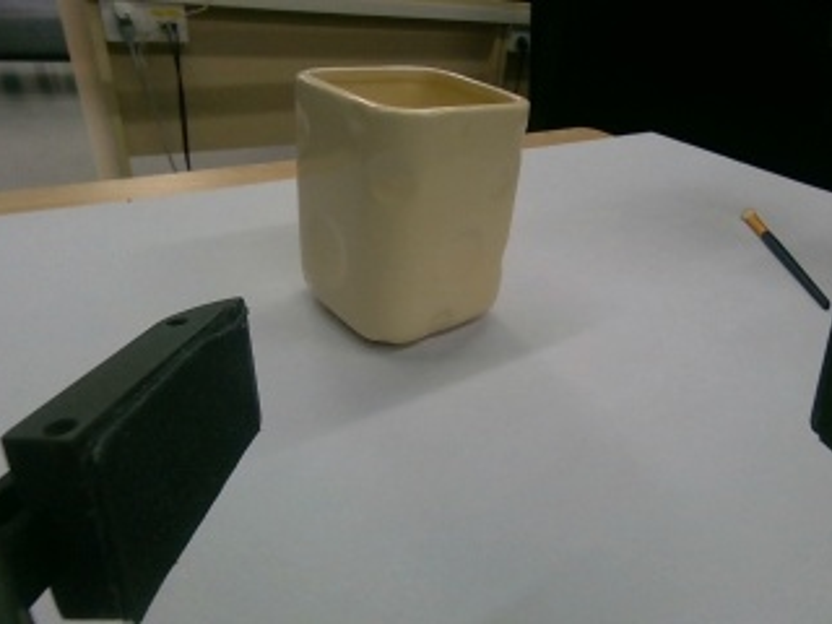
Say the depth of the cup at [406, 201].
Answer: Seen from the camera, the cup at [406, 201] lies at a depth of 22.5 centimeters.
Please check if the cup at [406, 201]'s width goes beyond 4.5 centimeters. (Y/N)
Answer: Y
What distance separates the pencil at [786, 261] from the camera?
Answer: The pencil at [786, 261] has a depth from the camera of 40.9 centimeters.
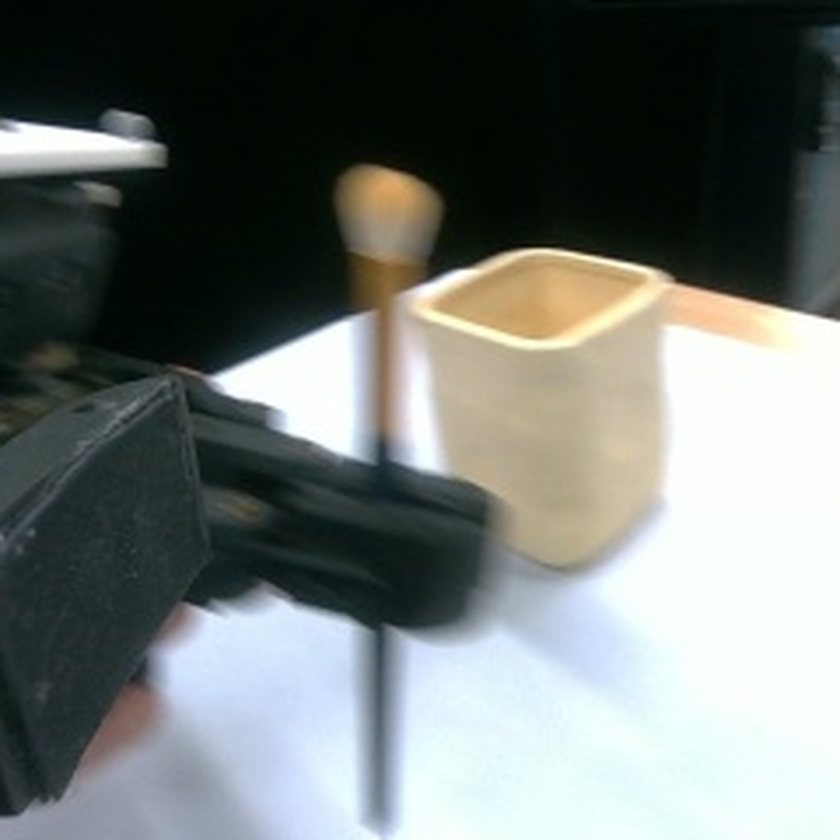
Say the depth of the cup at [544, 404].
Answer: Seen from the camera, the cup at [544, 404] lies at a depth of 27.6 centimeters.
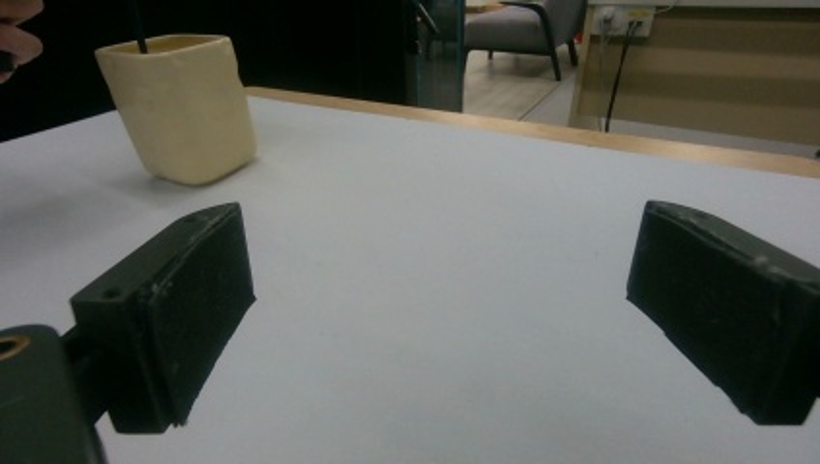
Say the depth of the cup at [178, 105].
Answer: Seen from the camera, the cup at [178, 105] lies at a depth of 32.6 centimeters.
